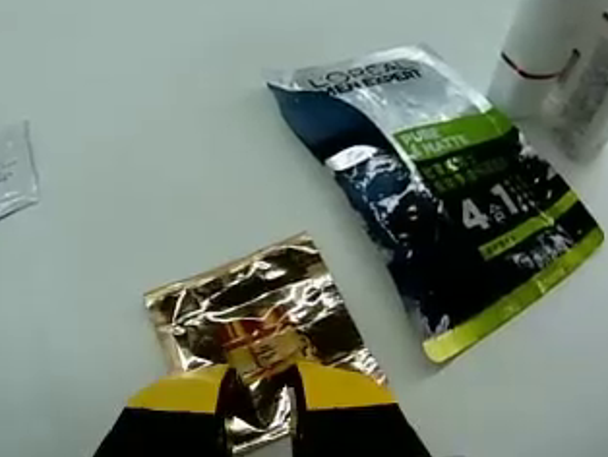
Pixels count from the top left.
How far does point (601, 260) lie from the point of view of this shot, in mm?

~161 mm

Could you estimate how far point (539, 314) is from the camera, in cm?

~14.6 cm

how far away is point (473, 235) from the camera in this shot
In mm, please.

~156 mm

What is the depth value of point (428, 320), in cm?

~13.7 cm

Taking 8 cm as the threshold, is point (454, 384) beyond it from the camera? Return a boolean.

true

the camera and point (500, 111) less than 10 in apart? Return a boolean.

true

